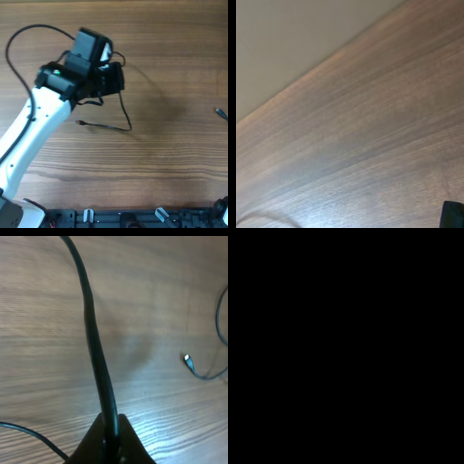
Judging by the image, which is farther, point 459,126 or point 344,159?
point 344,159

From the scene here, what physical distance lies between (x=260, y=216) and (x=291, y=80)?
0.284 m

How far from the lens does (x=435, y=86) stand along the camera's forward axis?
41.2 centimetres

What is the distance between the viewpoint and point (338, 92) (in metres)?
0.517

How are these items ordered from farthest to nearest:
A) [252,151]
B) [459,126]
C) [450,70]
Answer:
[252,151] > [450,70] > [459,126]

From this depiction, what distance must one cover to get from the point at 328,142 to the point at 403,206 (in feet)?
0.557

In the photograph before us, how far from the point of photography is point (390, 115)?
440mm

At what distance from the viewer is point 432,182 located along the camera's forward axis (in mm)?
370

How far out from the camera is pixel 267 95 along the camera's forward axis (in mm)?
633

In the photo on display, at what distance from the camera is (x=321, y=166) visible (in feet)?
1.583

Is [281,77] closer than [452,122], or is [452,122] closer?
[452,122]

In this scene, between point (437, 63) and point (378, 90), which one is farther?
point (378, 90)

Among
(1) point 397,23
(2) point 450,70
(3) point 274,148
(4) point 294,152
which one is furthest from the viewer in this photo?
(3) point 274,148

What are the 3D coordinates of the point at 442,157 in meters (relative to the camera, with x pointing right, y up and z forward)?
(0.115, -0.055, 0.373)

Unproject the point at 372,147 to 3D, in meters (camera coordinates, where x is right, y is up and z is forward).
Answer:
(0.033, -0.050, 0.437)

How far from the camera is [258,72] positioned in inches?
22.23

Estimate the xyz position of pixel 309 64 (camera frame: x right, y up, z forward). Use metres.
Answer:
(-0.084, 0.103, 0.579)

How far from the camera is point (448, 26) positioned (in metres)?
0.433

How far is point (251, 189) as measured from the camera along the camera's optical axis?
0.570m

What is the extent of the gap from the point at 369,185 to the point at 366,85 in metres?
0.165

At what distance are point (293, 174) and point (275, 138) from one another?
0.102 metres

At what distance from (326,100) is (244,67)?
7.12 inches

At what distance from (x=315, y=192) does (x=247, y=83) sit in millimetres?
278
